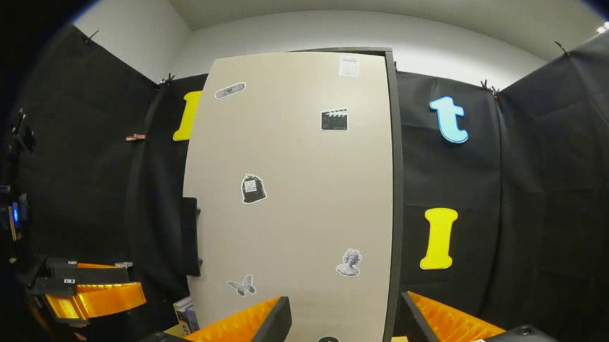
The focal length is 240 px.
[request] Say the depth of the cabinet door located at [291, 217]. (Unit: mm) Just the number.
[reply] 311
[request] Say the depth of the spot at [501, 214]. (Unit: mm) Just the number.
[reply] 721
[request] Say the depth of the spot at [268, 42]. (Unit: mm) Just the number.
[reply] 1299
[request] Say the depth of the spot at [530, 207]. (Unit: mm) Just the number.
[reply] 568
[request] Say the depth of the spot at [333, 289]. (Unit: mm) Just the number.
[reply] 282
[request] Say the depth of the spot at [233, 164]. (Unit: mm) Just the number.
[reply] 336
